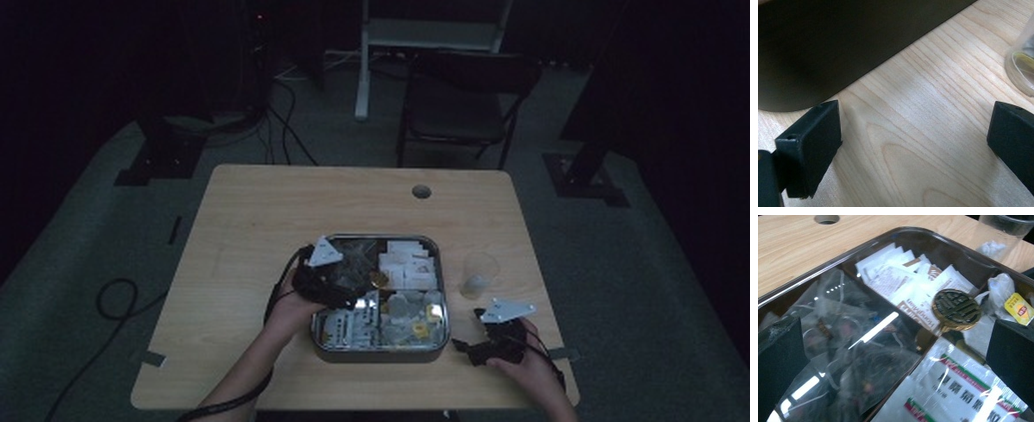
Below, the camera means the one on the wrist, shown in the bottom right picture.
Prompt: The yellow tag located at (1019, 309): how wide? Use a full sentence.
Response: To fit around the yellow tag located at (1019, 309), the fingers should spread 3.2cm.

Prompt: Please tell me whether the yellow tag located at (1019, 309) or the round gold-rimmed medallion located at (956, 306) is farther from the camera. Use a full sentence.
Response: When the yellow tag located at (1019, 309) and the round gold-rimmed medallion located at (956, 306) are compared by camera distance, the farther is the yellow tag.

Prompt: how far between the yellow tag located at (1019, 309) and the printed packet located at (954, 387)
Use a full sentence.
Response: In the real scene, the yellow tag located at (1019, 309) and the printed packet located at (954, 387) are separated by 13.1cm, point to point.

